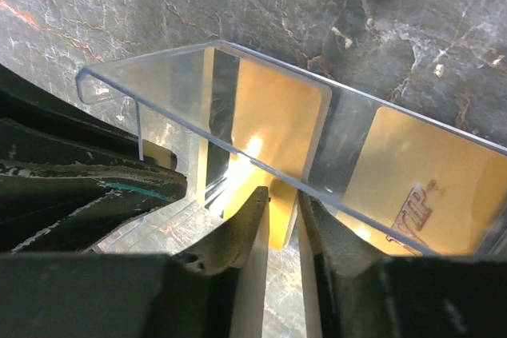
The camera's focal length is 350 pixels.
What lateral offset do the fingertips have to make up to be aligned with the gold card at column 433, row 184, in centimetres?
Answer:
5.3 right
